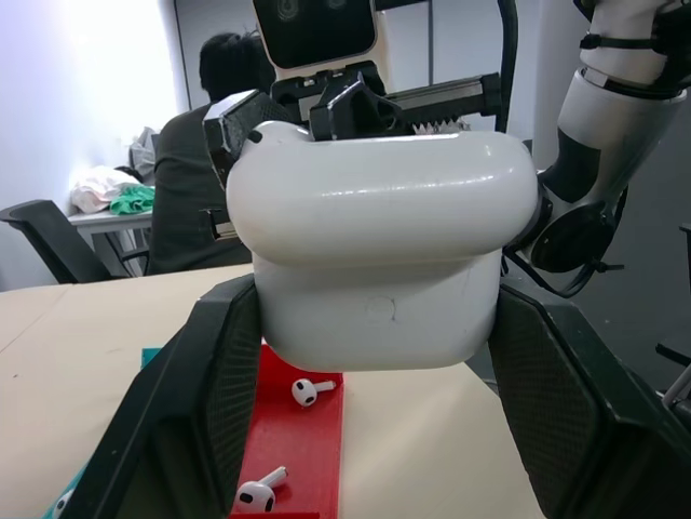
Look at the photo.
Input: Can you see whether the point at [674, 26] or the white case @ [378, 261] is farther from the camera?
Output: The point at [674, 26].
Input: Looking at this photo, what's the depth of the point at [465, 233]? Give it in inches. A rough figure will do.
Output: Roughly 3in.
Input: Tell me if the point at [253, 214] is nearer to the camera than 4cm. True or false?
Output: False.
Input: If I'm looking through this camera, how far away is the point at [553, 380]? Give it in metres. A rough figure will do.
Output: Roughly 0.07m.
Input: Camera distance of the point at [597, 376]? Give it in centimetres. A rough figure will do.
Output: Roughly 6cm.
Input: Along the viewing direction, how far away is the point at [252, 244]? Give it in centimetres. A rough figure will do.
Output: Roughly 8cm.
